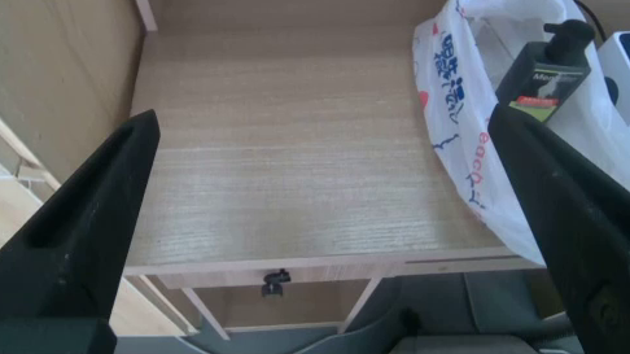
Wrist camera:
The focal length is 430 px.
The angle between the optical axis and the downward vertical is 29 deg.
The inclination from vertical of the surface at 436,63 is 16 deg.
